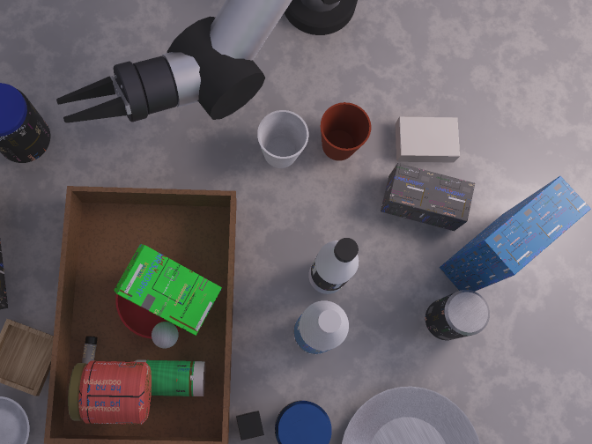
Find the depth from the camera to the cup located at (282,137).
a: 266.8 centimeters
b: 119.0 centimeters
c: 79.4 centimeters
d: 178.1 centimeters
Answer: b: 119.0 centimeters
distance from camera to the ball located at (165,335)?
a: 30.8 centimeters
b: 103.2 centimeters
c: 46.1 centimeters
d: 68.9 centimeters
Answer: b: 103.2 centimeters
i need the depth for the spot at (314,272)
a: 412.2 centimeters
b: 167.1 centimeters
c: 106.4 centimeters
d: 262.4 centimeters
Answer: c: 106.4 centimeters
